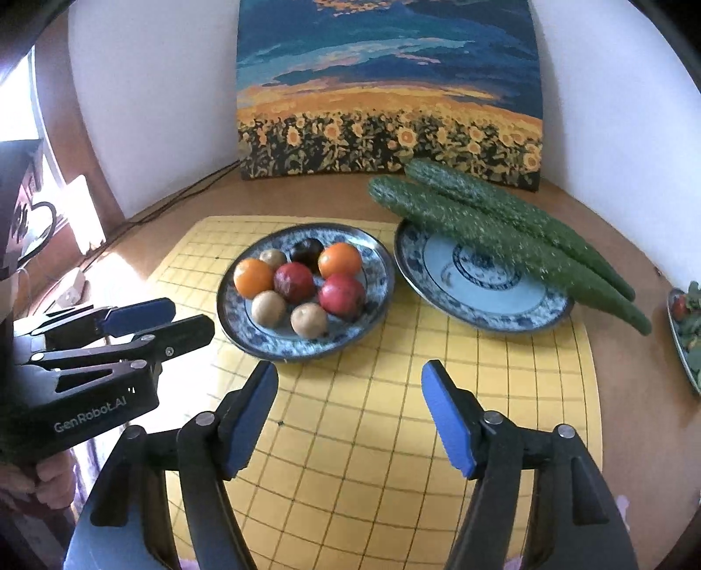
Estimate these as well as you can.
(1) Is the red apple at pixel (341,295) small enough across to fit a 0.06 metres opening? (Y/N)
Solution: Y
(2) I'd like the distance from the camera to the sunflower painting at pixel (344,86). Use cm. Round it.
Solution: ~30 centimetres
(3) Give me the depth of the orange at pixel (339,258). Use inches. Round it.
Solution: ~8 inches
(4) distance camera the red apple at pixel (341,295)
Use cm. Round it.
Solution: ~18 centimetres
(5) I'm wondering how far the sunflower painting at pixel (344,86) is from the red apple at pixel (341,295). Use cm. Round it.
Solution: ~33 centimetres
